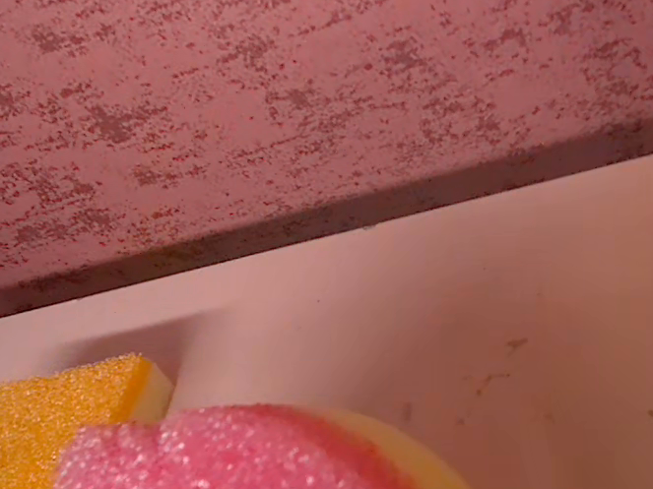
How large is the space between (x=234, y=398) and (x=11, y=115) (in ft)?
0.856

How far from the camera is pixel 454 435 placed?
18.6 cm

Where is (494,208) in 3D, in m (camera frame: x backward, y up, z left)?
(-0.248, 0.013, -0.066)

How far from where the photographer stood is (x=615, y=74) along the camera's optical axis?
12.95 inches

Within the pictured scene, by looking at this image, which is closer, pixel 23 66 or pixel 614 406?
pixel 614 406

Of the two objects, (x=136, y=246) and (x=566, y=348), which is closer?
(x=566, y=348)

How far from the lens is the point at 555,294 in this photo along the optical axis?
20.6 centimetres

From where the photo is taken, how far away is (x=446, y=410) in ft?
0.633

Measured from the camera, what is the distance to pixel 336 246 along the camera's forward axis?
273 millimetres

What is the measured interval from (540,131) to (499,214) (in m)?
0.133

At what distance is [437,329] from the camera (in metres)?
0.218

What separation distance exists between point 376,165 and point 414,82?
0.057m

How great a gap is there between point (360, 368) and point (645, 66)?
0.726 ft

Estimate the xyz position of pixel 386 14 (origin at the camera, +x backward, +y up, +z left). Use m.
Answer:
(-0.332, 0.106, -0.032)

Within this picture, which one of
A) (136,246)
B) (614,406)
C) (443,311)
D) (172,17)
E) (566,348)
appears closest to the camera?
(614,406)

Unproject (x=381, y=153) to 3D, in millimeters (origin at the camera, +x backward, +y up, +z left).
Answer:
(-385, 49, -34)

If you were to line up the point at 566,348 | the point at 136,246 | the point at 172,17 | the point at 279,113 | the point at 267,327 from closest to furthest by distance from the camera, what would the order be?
the point at 566,348 → the point at 267,327 → the point at 172,17 → the point at 279,113 → the point at 136,246

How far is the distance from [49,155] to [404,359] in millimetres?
299

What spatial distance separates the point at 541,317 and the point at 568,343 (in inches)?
0.56

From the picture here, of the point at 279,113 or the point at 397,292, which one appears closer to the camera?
the point at 397,292

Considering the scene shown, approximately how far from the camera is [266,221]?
435 mm

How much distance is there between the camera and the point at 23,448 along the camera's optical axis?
235 millimetres

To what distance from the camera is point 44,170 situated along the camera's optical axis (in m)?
0.439
